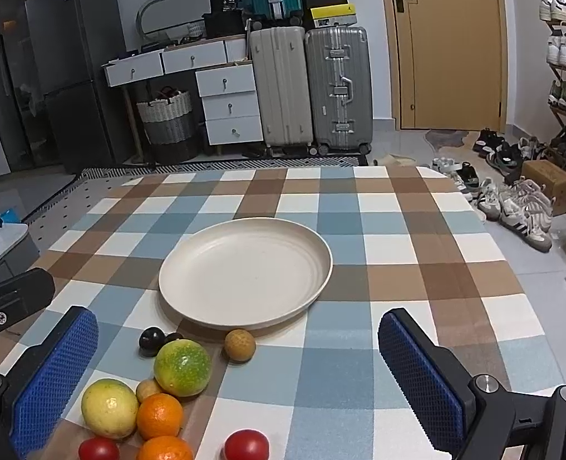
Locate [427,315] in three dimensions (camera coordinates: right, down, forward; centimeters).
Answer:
(15.0, 8.8, 32.4)

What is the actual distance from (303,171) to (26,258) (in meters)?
0.762

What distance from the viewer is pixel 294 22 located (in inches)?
65.42

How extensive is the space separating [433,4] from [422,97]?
0.686 meters

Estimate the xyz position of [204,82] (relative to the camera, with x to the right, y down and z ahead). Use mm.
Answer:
(-442, -860, 1827)

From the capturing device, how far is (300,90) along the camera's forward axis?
1797mm

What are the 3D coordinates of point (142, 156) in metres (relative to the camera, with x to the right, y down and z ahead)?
(-0.983, -0.515, 2.223)

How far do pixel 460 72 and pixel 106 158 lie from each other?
8.495ft

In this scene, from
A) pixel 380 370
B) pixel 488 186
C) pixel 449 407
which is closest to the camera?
pixel 449 407

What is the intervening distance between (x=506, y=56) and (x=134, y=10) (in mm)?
2764

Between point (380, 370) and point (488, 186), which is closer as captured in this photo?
point (380, 370)

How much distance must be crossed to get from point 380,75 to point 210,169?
133.3 cm

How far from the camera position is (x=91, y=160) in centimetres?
214.3

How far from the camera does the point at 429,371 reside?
0.268 ft

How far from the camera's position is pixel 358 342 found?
0.305 metres

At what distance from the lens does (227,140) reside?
2.028m

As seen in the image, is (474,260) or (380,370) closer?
(380,370)

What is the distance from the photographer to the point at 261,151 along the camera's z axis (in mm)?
2042

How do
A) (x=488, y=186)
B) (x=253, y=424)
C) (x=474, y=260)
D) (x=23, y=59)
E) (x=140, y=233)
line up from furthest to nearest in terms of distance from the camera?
1. (x=23, y=59)
2. (x=488, y=186)
3. (x=140, y=233)
4. (x=474, y=260)
5. (x=253, y=424)

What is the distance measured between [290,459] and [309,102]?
6.084 ft

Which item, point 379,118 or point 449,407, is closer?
point 449,407

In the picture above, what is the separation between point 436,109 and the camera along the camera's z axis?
2.195 meters

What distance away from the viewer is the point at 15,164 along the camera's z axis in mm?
2387
